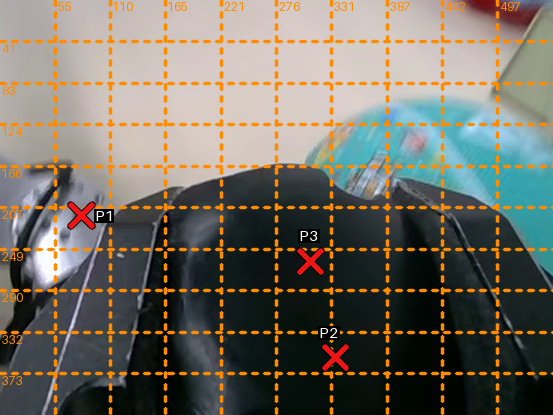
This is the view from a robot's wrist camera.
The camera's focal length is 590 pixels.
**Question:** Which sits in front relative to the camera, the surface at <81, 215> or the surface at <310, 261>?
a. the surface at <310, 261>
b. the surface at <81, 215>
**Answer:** a.

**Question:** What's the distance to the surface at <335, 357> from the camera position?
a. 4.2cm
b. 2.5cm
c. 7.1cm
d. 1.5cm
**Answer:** c.

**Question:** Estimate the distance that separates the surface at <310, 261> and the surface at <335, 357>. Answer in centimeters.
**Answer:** 1.2cm

